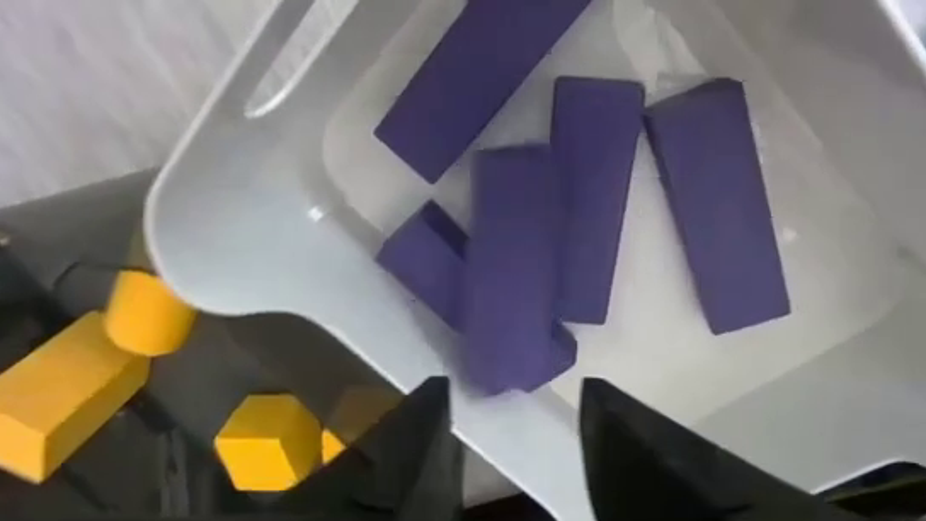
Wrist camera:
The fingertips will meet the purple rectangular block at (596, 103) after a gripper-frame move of 2.5cm right, 5.5cm up and 7.1cm forward.
